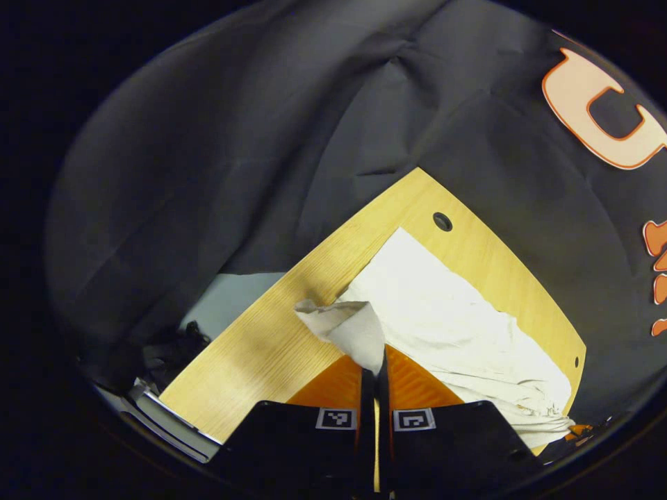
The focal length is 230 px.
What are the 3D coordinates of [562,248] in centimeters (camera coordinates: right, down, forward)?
(62.4, -1.0, 36.9)

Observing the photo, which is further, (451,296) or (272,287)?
(451,296)

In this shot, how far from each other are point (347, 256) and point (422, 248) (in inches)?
6.34

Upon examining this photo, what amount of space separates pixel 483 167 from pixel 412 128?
0.697ft

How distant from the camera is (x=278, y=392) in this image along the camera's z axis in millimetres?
232

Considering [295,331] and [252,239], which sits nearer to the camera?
[295,331]

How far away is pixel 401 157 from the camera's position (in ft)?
1.65

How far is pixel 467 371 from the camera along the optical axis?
0.29m

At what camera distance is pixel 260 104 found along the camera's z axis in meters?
0.32

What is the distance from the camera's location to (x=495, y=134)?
340mm

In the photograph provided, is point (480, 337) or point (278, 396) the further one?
point (480, 337)

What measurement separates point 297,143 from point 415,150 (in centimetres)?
29.5

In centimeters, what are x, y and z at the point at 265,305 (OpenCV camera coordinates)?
(-9.9, 8.8, 29.8)

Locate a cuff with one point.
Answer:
(348, 326)

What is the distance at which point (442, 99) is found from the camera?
1.119ft

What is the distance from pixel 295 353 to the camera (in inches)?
10.65

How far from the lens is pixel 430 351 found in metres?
0.31

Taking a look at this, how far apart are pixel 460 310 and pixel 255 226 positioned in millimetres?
660

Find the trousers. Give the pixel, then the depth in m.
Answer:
[460, 326], 0.343 m
